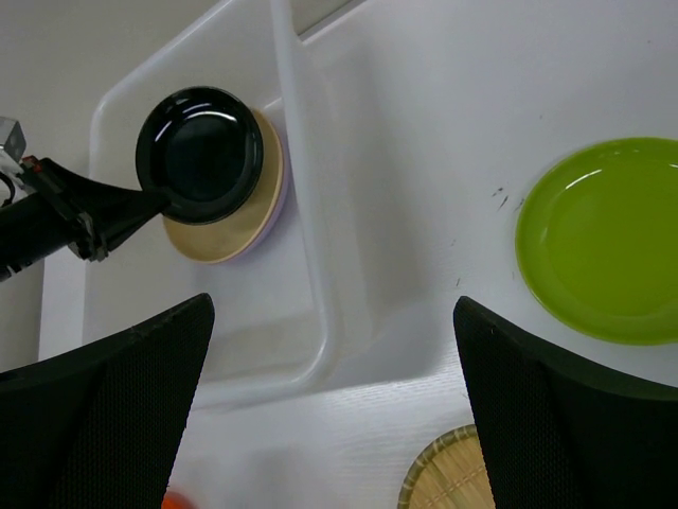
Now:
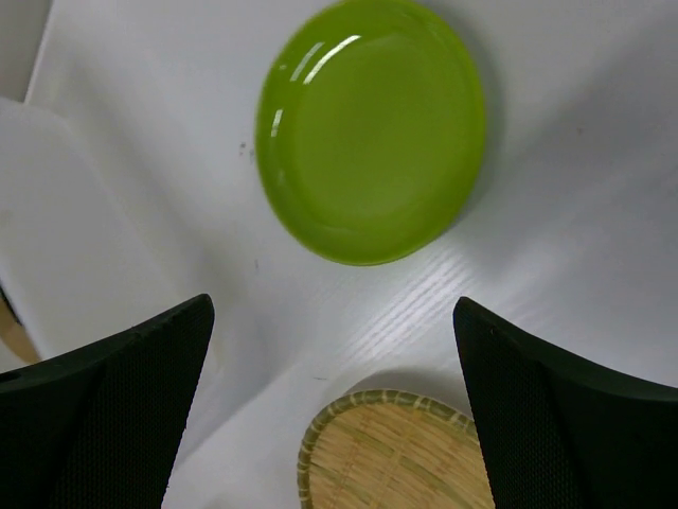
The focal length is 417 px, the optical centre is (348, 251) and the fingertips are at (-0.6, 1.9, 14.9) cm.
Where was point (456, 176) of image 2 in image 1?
out of view
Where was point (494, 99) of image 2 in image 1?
out of view
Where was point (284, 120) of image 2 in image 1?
[572, 189]
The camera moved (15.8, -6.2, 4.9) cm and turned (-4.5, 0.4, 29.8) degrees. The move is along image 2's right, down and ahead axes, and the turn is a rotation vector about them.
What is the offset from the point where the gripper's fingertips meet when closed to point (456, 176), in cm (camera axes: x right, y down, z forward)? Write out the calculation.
Same point in image 1: out of view, so can't triangulate
Depth by eye ≈ 21.9 cm
Right of the camera = (x - centre x) × depth / focal length = (456 - 348) × 21.9 / 417 = 5.7 cm
Down from the camera = (y - centre y) × depth / focal length = (176 - 251) × 21.9 / 417 = -3.9 cm
Offset = (right, down, depth) - fingertips = (5.7, -3.9, 21.9) - (-0.6, 1.9, 14.9) = (6.3, -5.8, 7.0) cm
Would closing now pinch that exact spot? no
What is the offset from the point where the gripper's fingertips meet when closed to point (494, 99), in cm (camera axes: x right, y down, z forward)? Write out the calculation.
Same point in image 1: out of view, so can't triangulate
Depth by eye ≈ 21.2 cm
Right of the camera = (x - centre x) × depth / focal length = (494 - 348) × 21.2 / 417 = 7.4 cm
Down from the camera = (y - centre y) × depth / focal length = (99 - 251) × 21.2 / 417 = -7.7 cm
Offset = (right, down, depth) - fingertips = (7.4, -7.7, 21.2) - (-0.6, 1.9, 14.9) = (8.0, -9.6, 6.3) cm
Would closing now pinch that exact spot? no
